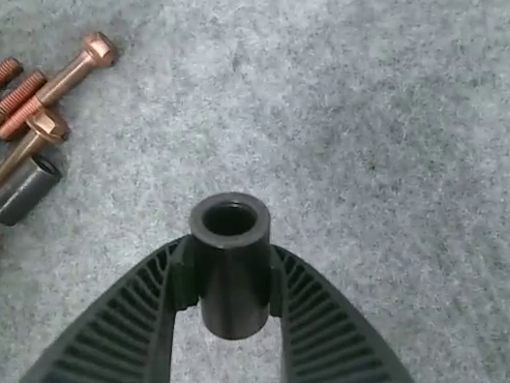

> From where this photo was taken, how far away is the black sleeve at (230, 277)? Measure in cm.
11.4
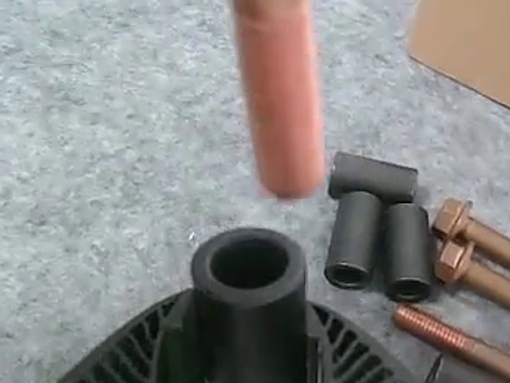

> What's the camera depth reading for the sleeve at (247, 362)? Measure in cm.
11.7
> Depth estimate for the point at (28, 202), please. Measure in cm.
26.8
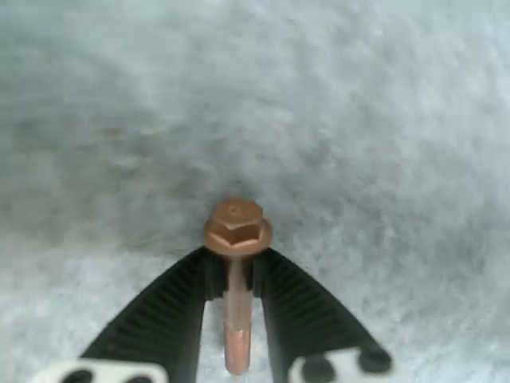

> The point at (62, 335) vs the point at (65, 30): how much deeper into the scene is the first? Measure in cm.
4.6
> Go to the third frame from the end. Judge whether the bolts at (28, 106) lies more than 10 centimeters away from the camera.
yes
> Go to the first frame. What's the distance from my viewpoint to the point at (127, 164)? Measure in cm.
23.2
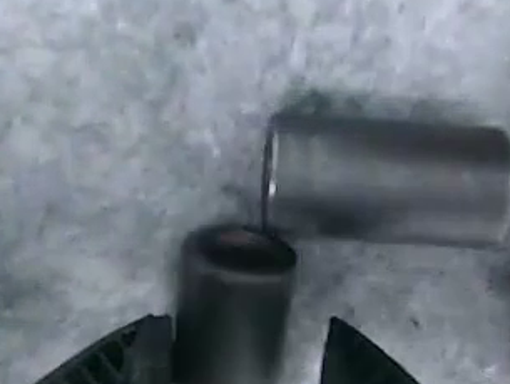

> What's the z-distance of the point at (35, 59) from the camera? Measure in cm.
11.4
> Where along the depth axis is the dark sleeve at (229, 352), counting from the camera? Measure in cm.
10.9
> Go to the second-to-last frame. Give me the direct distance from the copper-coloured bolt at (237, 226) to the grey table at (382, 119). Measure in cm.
5.6
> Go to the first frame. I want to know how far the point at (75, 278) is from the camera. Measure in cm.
23.1
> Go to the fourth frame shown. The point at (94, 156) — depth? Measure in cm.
11.9
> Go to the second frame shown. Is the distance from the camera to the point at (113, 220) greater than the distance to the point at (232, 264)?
yes
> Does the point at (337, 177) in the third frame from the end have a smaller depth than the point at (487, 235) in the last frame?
no
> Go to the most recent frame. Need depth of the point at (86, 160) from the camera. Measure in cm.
11.9
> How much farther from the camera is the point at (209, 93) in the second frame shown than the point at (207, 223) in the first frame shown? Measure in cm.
18.9
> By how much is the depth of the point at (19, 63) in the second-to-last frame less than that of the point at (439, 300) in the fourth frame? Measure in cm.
3.5
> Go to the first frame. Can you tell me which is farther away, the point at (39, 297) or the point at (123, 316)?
point at (39, 297)
